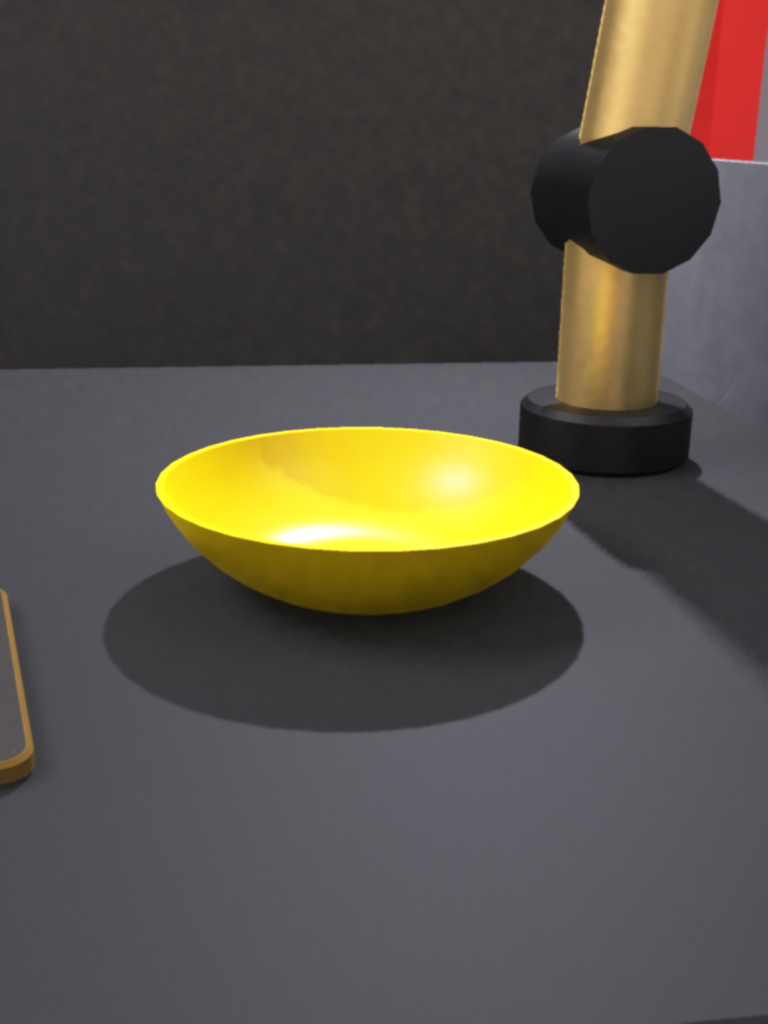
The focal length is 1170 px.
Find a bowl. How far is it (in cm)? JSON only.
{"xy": [367, 510], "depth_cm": 55.9}
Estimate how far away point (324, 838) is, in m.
0.322
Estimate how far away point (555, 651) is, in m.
0.439
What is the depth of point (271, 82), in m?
0.927
